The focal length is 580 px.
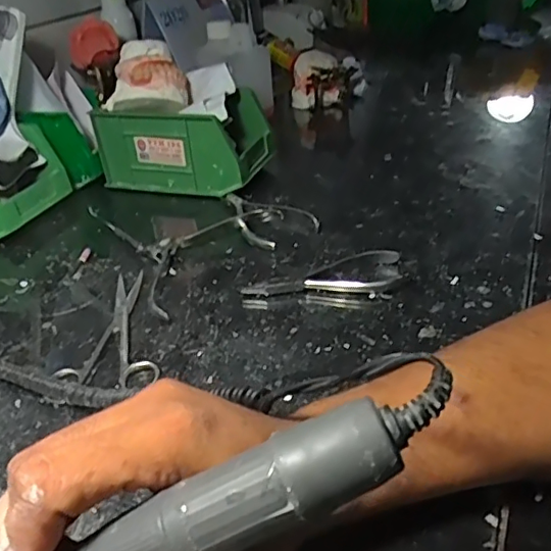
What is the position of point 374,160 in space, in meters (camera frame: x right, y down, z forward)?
(0.112, -0.130, 0.653)

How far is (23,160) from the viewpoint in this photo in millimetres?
556

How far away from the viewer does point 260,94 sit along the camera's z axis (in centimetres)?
80.1

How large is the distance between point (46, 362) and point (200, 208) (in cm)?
27.0

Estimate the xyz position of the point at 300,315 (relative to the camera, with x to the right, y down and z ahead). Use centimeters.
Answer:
(1.8, 2.9, 41.7)

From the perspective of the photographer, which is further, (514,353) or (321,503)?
(514,353)

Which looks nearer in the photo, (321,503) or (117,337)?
(321,503)

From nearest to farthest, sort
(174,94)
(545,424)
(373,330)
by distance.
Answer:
(545,424), (373,330), (174,94)

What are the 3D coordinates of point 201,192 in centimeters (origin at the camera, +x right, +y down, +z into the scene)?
(-7.9, -8.9, 61.5)

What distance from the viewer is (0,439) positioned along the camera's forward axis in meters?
0.338

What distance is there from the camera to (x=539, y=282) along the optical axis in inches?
16.88

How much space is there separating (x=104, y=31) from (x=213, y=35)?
146 millimetres

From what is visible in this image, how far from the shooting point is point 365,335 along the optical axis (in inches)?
15.42

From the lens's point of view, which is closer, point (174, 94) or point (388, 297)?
point (388, 297)

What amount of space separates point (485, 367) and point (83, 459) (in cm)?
18.2

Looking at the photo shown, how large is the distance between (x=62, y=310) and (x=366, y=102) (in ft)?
2.016

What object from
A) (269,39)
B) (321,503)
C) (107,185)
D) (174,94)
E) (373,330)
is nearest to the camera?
(321,503)

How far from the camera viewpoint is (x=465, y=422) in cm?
25.1

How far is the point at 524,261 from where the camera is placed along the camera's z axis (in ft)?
1.486

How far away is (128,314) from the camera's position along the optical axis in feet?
1.411

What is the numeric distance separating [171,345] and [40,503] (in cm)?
23.0

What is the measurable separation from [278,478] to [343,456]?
20 mm

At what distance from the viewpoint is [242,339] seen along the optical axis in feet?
1.314
